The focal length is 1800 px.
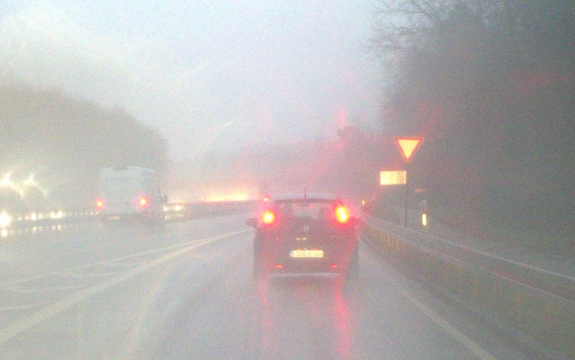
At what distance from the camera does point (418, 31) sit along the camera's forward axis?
48.0 meters

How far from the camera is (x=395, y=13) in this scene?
47.8 meters

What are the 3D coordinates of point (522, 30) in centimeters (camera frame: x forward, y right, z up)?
(4784, 625, 395)

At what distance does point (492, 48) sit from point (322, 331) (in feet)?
72.9

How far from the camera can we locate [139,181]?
72.9 m

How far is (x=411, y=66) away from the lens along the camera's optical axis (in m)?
48.1

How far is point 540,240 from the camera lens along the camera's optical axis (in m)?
49.9

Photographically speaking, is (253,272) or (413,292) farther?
(413,292)

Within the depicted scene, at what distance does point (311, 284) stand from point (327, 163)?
21.3 meters

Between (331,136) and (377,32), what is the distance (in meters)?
3.02

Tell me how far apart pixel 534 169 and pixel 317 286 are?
21.8 metres

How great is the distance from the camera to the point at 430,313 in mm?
48146

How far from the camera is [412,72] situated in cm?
4810

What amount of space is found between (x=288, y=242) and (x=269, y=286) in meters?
0.73

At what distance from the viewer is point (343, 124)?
48.2 meters

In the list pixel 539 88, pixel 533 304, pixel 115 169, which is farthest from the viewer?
pixel 115 169

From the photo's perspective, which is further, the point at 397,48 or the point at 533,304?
the point at 397,48

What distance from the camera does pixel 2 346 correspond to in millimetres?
17771

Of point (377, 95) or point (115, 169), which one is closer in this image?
point (377, 95)

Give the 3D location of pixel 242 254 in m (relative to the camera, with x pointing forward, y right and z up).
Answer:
(27.07, -0.68, -1.11)

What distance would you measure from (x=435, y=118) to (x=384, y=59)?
207cm

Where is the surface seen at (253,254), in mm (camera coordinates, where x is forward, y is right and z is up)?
(27063, -505, -1115)

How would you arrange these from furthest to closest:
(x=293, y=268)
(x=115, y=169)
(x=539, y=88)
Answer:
(x=115, y=169) → (x=539, y=88) → (x=293, y=268)
